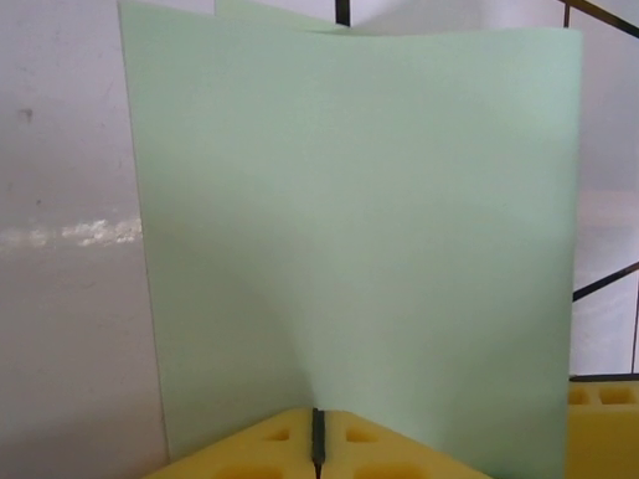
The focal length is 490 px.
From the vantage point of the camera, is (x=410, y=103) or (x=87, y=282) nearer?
(x=87, y=282)

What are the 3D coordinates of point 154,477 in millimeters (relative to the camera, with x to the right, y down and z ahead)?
(-23, 33, 66)

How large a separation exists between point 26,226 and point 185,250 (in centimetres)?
2.2

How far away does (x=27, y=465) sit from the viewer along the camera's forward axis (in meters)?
0.062

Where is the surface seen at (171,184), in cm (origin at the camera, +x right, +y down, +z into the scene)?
(-2.2, -0.8, 7.3)

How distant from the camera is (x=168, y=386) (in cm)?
7.5

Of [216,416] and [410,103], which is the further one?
[410,103]

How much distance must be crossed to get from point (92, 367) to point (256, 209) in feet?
0.115

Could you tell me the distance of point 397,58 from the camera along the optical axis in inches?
4.03

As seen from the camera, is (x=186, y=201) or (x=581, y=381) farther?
(x=581, y=381)

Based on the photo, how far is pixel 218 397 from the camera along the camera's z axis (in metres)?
0.082

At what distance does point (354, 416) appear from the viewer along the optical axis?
8.6cm

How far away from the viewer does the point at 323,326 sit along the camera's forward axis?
0.316 ft

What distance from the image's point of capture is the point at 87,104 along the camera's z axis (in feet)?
0.211

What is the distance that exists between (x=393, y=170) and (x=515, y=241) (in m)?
0.033

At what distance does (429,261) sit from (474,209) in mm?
15

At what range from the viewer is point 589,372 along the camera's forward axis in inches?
8.01

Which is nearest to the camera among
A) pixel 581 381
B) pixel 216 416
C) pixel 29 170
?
pixel 29 170

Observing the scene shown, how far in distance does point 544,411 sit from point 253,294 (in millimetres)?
80

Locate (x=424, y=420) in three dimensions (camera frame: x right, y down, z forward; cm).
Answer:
(2.5, 4.2, 11.3)

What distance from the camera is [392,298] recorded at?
107 mm

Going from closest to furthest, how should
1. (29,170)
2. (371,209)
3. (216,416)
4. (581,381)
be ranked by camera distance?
1. (29,170)
2. (216,416)
3. (371,209)
4. (581,381)
